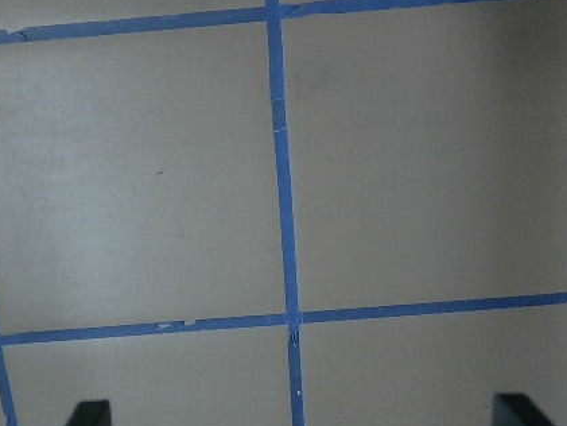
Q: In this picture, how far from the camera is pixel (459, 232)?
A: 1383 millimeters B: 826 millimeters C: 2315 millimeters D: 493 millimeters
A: D
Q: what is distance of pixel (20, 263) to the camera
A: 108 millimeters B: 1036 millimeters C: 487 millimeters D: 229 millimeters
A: C
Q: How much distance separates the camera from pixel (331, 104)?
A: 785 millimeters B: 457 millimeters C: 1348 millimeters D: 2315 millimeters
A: B
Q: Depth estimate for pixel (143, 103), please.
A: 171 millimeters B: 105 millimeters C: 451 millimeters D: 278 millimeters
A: C
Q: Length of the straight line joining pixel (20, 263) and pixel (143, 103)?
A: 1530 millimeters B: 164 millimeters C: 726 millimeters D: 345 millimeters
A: B
